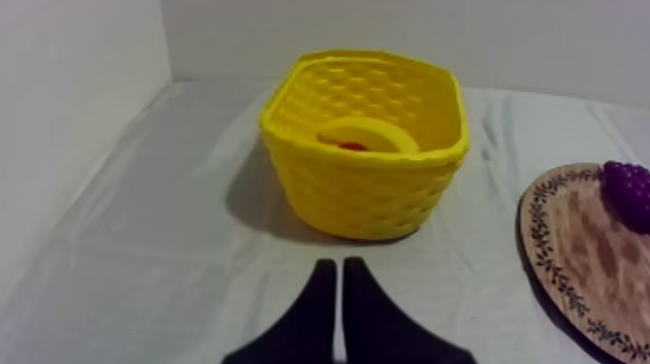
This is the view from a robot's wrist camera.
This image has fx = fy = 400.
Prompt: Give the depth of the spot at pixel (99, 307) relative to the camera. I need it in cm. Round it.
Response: 33 centimeters

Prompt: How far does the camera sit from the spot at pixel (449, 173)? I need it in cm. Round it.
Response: 35 centimeters

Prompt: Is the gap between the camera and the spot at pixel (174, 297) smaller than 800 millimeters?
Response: Yes

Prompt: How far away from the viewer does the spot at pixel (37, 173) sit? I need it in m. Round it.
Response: 0.38 meters

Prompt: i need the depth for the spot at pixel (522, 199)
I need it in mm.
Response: 419 millimeters

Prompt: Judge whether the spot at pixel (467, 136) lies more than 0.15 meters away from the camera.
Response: Yes

